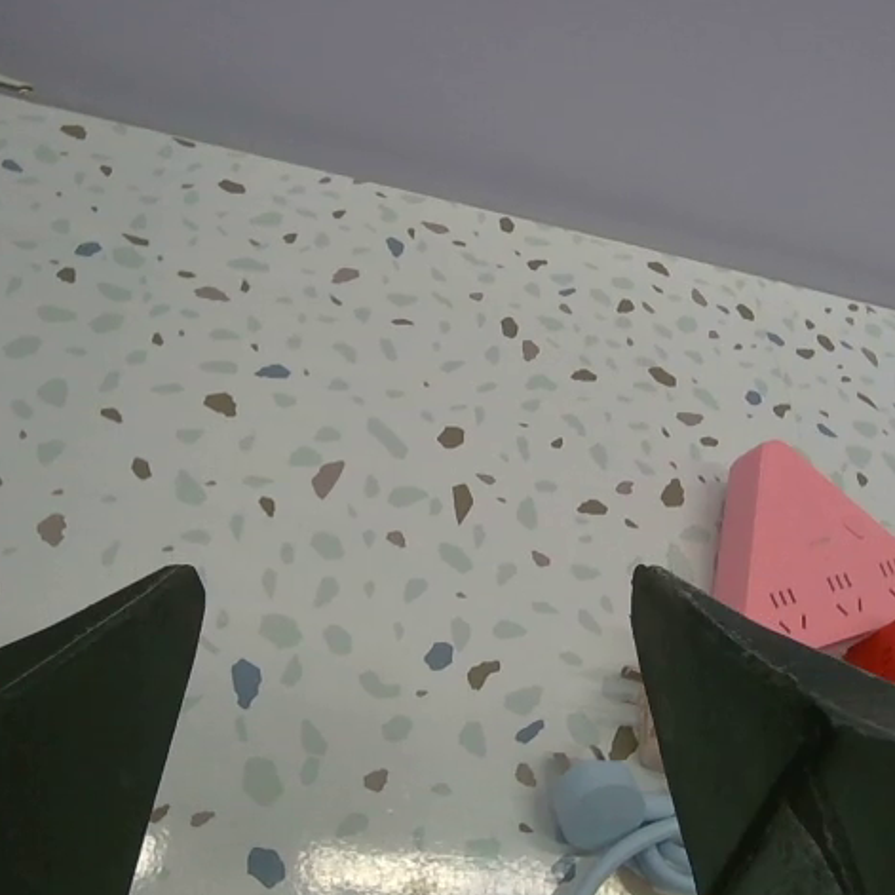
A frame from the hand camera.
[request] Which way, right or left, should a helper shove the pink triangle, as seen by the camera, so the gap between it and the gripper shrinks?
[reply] Left
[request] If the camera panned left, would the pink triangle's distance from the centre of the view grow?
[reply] Yes
